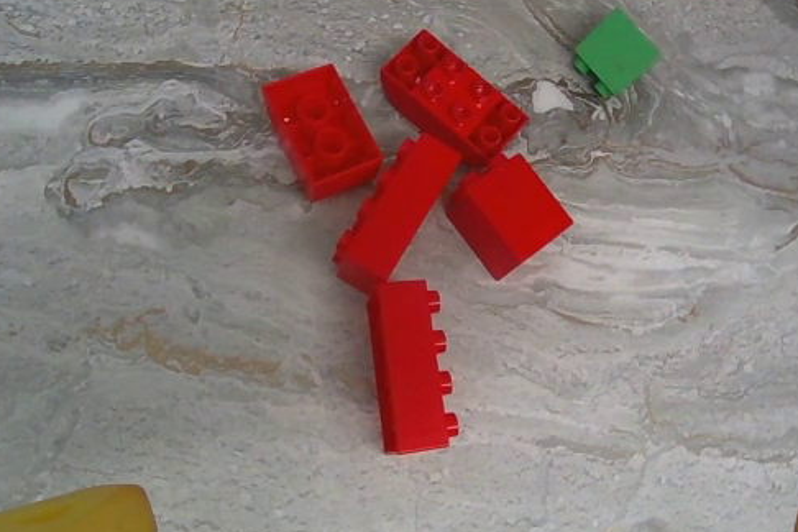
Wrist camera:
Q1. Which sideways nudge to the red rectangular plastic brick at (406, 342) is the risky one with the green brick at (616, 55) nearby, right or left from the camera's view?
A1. right

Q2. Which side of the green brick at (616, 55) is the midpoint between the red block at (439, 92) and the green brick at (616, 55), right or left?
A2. left

